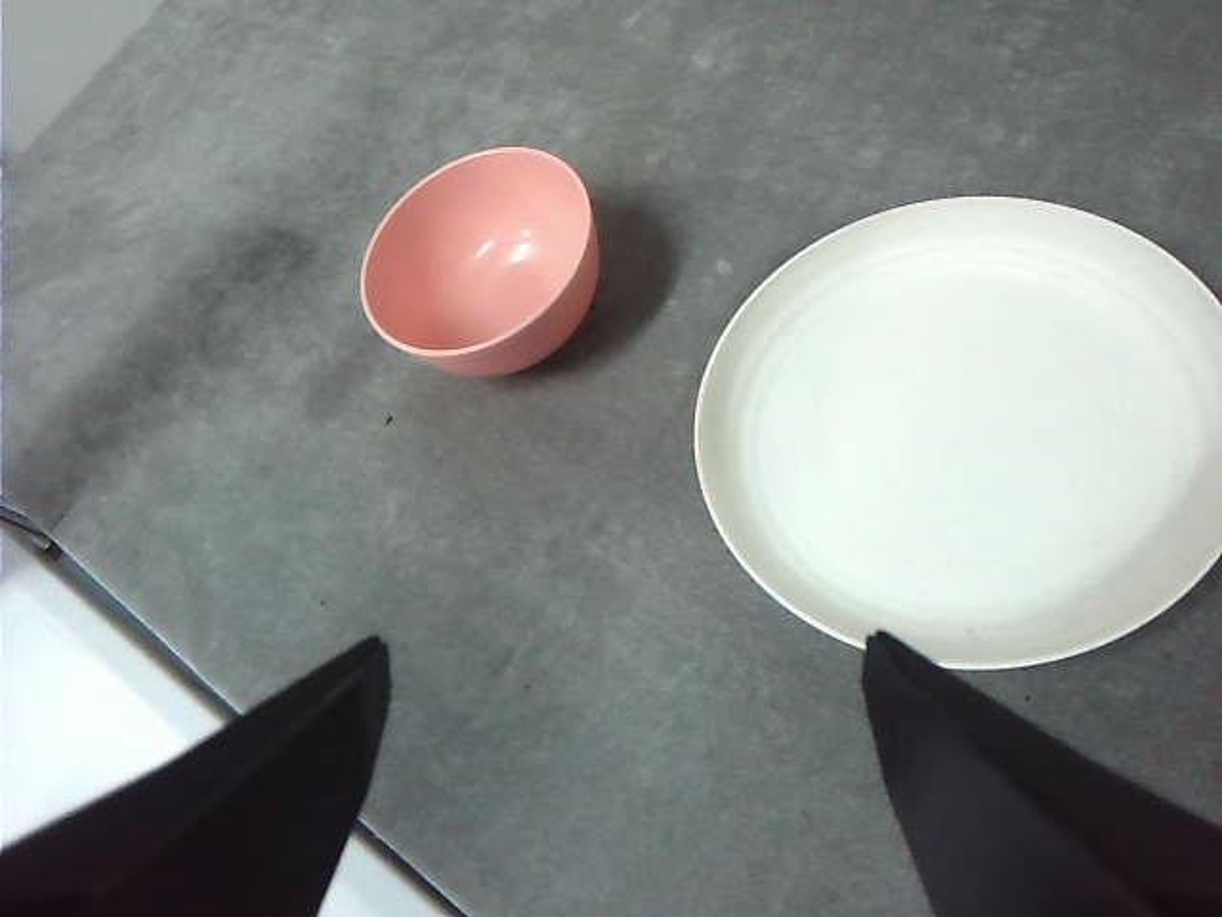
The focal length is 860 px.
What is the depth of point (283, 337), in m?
0.501
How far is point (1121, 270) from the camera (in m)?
0.341
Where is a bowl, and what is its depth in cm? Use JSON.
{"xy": [482, 262], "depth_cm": 45.9}
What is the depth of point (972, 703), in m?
0.099
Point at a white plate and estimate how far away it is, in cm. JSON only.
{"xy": [961, 419], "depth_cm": 34.9}
